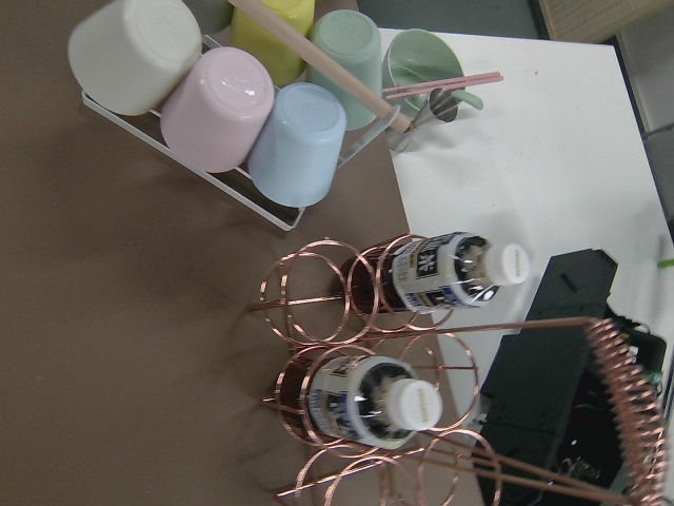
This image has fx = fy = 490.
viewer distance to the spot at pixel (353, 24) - 39.9 cm
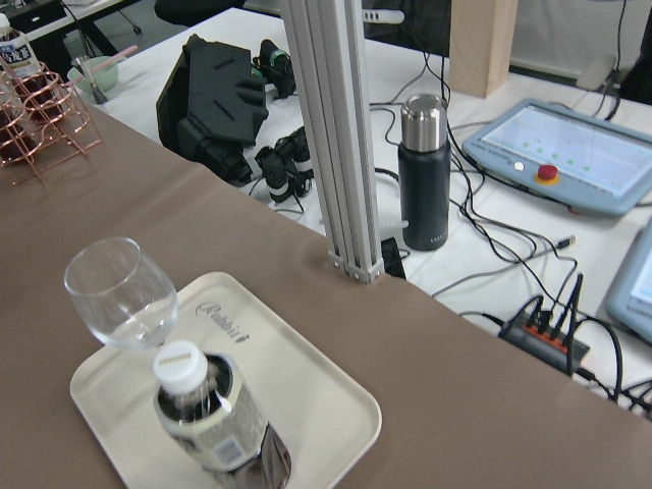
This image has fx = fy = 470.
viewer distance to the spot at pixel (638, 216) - 71.6 cm
